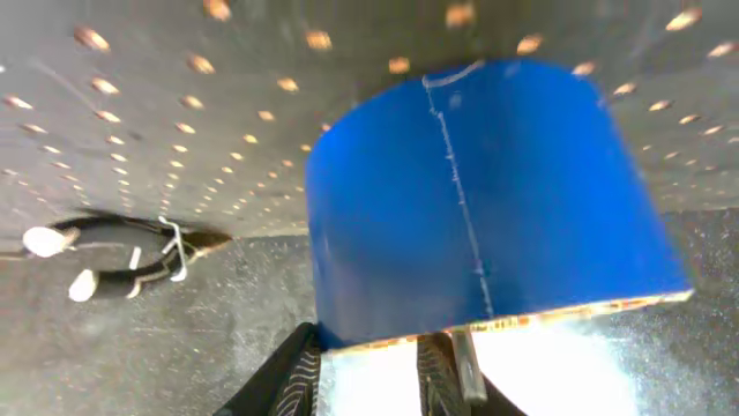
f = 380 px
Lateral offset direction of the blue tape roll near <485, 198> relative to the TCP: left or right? right
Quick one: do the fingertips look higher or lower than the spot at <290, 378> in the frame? higher
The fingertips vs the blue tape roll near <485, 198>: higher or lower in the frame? lower
